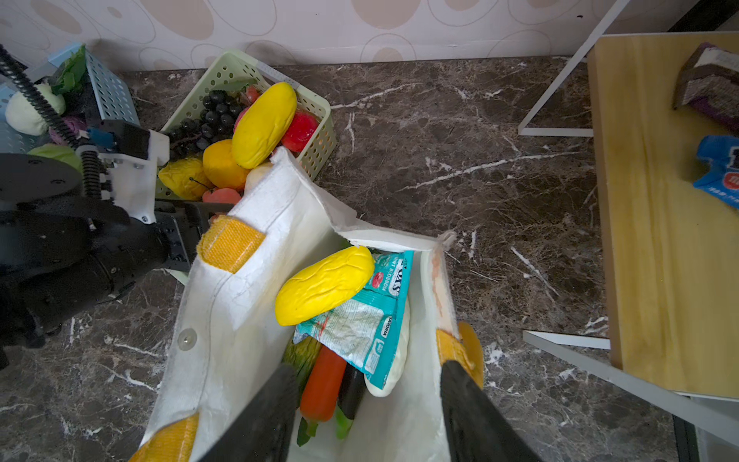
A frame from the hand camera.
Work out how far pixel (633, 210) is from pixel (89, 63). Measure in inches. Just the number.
29.7

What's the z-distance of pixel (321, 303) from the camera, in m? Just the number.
0.267

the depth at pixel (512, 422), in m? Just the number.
0.334

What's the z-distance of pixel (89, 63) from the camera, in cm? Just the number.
42.6

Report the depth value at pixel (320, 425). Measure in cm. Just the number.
33.0

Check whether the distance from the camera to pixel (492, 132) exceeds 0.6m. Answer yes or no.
no

